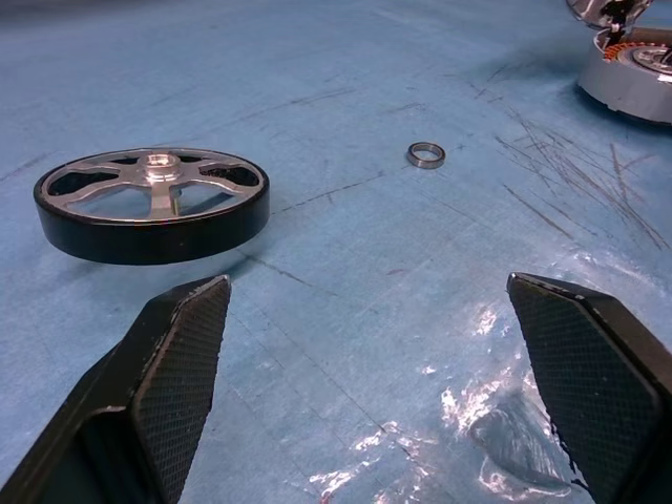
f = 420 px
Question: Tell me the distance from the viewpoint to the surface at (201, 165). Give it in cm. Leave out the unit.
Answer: 17.4

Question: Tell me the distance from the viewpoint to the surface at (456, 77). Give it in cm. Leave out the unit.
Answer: 29.2

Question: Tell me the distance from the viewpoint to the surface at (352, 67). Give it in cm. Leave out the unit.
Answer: 30.2

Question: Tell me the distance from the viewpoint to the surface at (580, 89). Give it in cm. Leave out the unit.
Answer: 28.9

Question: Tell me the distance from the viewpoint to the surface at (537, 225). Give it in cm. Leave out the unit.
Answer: 19.1

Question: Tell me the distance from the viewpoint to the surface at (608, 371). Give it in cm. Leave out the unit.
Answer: 6.9

